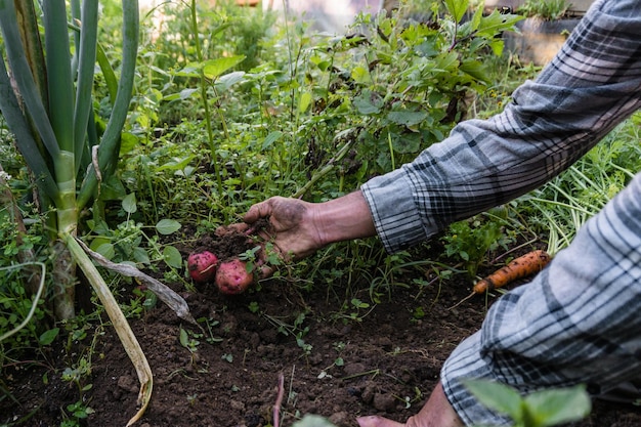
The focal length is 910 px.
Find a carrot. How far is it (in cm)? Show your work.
Pixel: (511, 272)
Edge pixels: (450, 307), (549, 254)
Span in the image = sqrt((549 - 450)**2 + (307 - 254)**2) = 112 px
Physical span ~ 17.0 cm
Distance from the camera = focal length * physical span / span in the image = 910 * 17.0 / 112 = 138.1 cm
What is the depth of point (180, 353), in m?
1.135
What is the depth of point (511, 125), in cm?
118.8
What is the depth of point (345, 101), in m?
1.342
